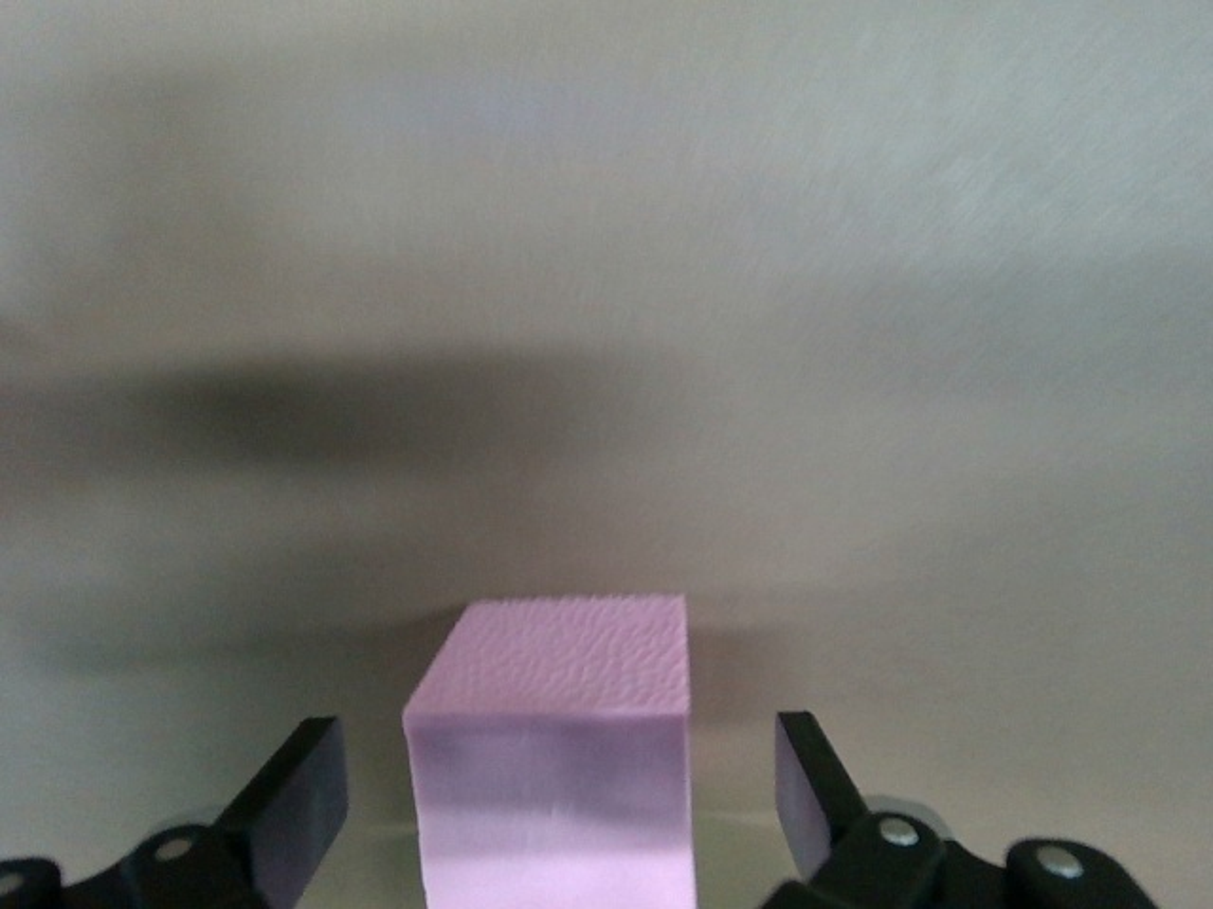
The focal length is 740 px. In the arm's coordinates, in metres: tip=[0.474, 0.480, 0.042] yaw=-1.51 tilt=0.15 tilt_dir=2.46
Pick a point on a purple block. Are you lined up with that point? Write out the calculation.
Purple block: pixel (544, 718)
Where the gripper would land: (563, 724)
Gap right in the image ≈ 0.001 m
Gap up in the image ≈ 0.015 m
Image right, in the arm's axes = (cos(yaw), sin(yaw)) = (cos(-1.51), sin(-1.51)) = (0.061, -0.998)
Image up, in the arm's axes = (-sin(yaw), cos(yaw)) = (0.998, 0.061)
Move = gap right * image right + gap up * image up = 0.001 * (0.061, -0.998) + 0.015 * (0.998, 0.061) = (0.015, 0.000) m
Goal = tip + move = (0.474, 0.480) + (0.015, 0.000) = (0.489, 0.480) m
Length of the move = sqrt(0.015^2 + 0.000^2) = 0.015 m
Lined up (within 0.02 m)? 0.015 < 0.02, so yes
